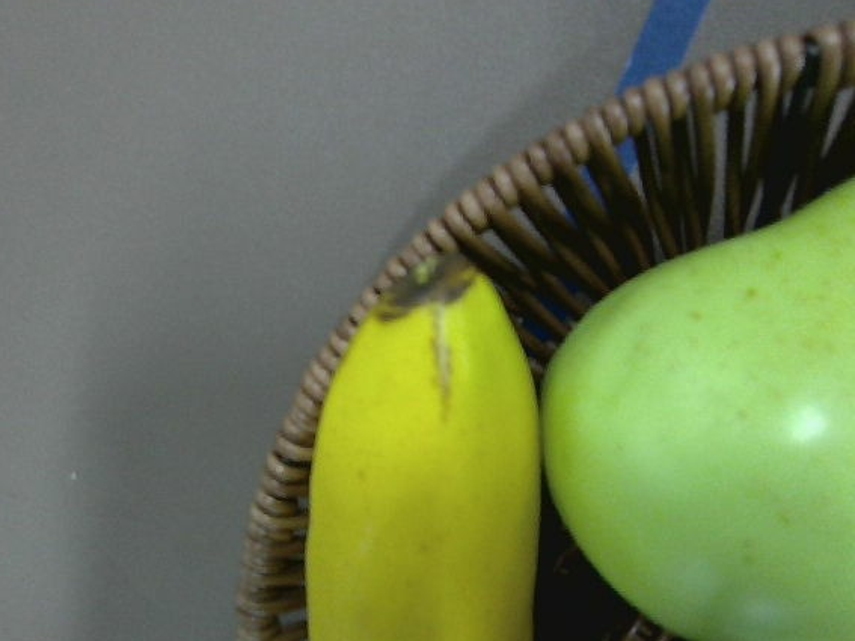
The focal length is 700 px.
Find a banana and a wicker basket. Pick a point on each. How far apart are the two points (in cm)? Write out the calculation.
Banana: pixel (424, 490), depth ≈ 9.5 cm
Wicker basket: pixel (739, 136), depth ≈ 12.0 cm
Offset in the image plane ≈ 8.0 cm
Depth offset = 12.0 - 9.5 = 2.5 cm
Straight-line distance = √(offset in the image plane² + depth offset²) = √(8.0² + 2.5²) = 8.4 cm
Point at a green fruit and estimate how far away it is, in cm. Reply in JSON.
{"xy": [698, 392], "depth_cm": 8.9}
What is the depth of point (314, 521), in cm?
10.7
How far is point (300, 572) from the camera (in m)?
0.139
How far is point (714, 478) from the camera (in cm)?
8.8
